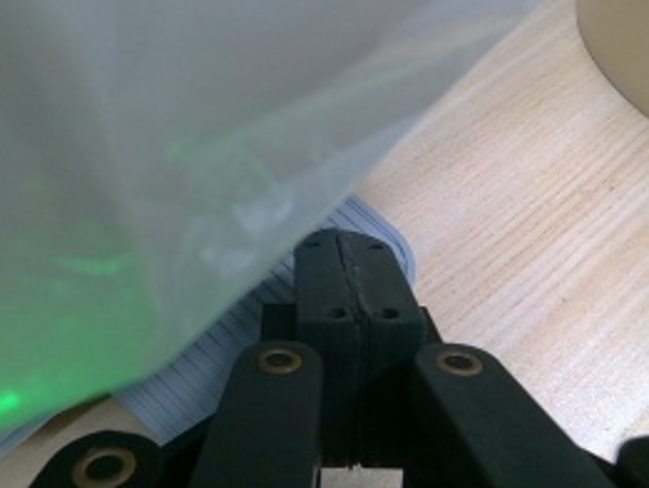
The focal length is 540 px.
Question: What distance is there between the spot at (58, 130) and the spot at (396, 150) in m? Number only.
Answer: 0.095

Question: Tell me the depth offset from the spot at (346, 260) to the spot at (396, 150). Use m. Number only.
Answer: 0.064

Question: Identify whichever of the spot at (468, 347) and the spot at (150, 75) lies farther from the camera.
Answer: spot at (150, 75)

